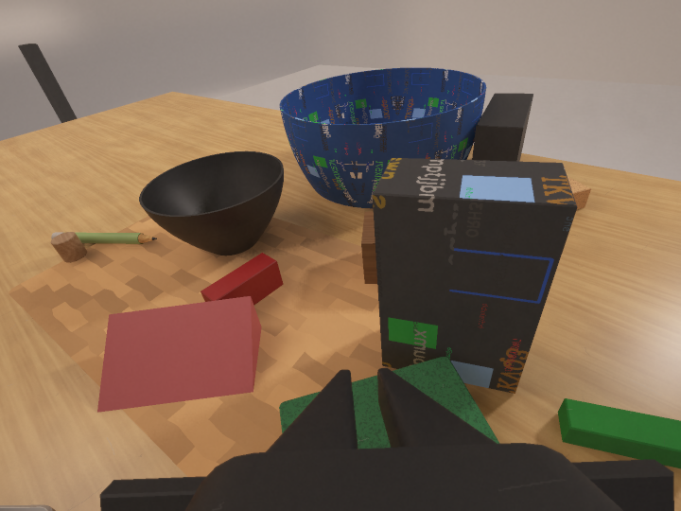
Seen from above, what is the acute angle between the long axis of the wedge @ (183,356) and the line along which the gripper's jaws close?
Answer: 3°
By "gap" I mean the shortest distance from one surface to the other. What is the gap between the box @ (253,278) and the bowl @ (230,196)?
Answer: 1.2 inches
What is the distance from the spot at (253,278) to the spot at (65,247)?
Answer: 10.1 inches
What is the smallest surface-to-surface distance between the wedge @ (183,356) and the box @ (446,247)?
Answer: 3.8 inches
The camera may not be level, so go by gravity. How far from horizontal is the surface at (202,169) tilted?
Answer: 73°
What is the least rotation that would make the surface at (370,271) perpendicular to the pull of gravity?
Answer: 90°
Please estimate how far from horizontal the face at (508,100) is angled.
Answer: 0°
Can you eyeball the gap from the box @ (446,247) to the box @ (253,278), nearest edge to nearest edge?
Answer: 4.6 inches
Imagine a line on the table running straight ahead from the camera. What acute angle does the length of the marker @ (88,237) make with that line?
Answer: 76°
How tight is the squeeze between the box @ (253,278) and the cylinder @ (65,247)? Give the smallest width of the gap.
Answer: 8.7 inches
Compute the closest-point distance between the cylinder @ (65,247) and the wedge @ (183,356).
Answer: 7.3 inches
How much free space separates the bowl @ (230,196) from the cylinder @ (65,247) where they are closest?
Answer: 4.7 inches
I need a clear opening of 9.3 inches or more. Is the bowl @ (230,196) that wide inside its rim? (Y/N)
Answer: N
